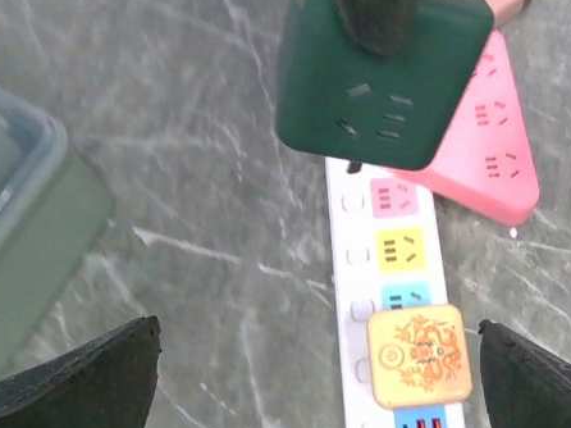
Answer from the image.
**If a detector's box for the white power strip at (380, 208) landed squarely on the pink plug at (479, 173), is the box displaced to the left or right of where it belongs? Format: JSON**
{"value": "right"}

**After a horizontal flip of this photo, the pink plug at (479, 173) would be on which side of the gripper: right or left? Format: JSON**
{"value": "left"}

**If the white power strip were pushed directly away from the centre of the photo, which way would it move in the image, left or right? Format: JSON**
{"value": "right"}

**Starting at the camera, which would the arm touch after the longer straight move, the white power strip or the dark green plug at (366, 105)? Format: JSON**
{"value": "the white power strip"}

